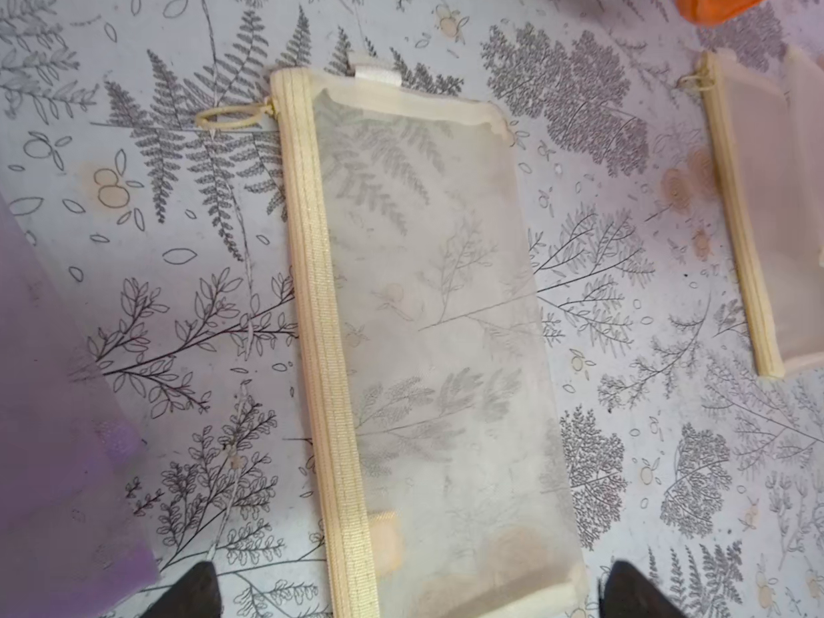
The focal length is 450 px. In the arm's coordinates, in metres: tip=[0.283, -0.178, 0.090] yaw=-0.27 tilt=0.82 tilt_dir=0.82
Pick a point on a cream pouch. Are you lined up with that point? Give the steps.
Cream pouch: pixel (450, 524)
Spot straight below the gripper: (327, 521)
Offset right in the image ≈ 0.054 m
Offset up in the image ≈ -0.005 m
Image right, in the arm's axes = (cos(yaw), sin(yaw)) = (cos(-0.27), sin(-0.27)) = (0.964, -0.267)
Image up, in the arm's axes = (-sin(yaw), cos(yaw)) = (0.267, 0.964)
Move = offset right × image right + offset up × image up = 0.054 × (0.964, -0.267) + (-0.005) × (0.267, 0.964) = (0.051, -0.019) m
New position = tip + move = (0.283, -0.178) + (0.051, -0.019) = (0.334, -0.197) m
Distance to move = √(0.051² + (-0.019)²) = 0.054 m
Lined up (within 0.02 m)? 0.054 ≥ 0.02, so no
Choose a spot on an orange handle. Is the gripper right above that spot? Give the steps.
Orange handle: pixel (708, 7)
Spot straight below the gripper: (327, 521)
Offset right in the image ≈ 0.151 m
Offset up in the image ≈ 0.211 m
Image right, in the arm's axes = (cos(yaw), sin(yaw)) = (cos(-0.27), sin(-0.27)) = (0.964, -0.267)
Image up, in the arm's axes = (-sin(yaw), cos(yaw)) = (0.267, 0.964)
Move = offset right × image right + offset up × image up = 0.151 × (0.964, -0.267) + 0.211 × (0.267, 0.964) = (0.202, 0.163) m
New position = tip + move = (0.283, -0.178) + (0.202, 0.163) = (0.485, -0.015) m
Distance to move = √(0.202² + 0.163²) = 0.260 m
Lined up (within 0.02 m)? 0.260 ≥ 0.02, so no
